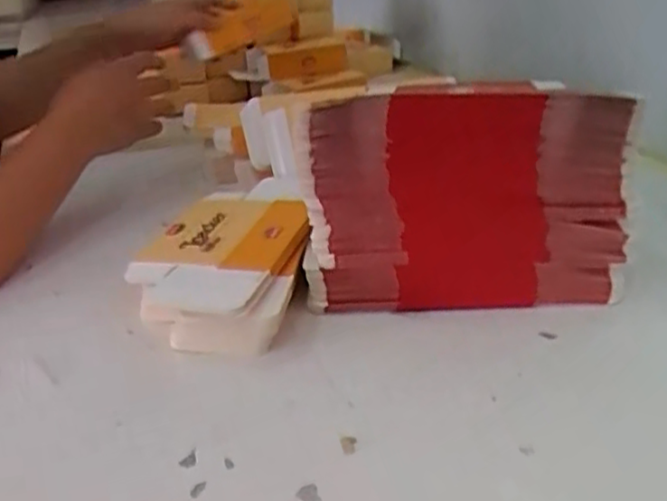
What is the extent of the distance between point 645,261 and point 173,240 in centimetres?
37.1

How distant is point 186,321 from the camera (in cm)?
47.1

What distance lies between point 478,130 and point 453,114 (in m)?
0.020

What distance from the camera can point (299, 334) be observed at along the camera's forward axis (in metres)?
0.512

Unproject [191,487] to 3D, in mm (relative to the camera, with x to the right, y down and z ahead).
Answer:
(-74, 124, 373)

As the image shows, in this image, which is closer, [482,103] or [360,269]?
[482,103]

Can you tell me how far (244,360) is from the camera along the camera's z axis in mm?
475

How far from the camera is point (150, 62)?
721 mm

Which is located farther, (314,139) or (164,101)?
(164,101)

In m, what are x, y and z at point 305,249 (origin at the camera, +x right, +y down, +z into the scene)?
(-0.022, -0.001, 0.539)

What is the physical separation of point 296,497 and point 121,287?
22.8cm

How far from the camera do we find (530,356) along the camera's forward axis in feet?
1.503

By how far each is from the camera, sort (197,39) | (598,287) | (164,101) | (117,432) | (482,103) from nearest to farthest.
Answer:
(117,432) → (482,103) → (598,287) → (164,101) → (197,39)

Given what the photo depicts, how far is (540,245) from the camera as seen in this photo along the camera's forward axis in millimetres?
501

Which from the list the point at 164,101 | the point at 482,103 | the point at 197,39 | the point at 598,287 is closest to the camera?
the point at 482,103

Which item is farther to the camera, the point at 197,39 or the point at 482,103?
the point at 197,39

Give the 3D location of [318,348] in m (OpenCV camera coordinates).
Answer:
(-0.010, 0.067, 0.489)

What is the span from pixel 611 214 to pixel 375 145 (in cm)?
16.7

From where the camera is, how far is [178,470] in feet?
1.256

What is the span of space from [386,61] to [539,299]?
997 millimetres

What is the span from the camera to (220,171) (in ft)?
2.695

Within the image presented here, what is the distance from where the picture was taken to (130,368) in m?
0.477

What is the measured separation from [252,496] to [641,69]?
2.493 feet
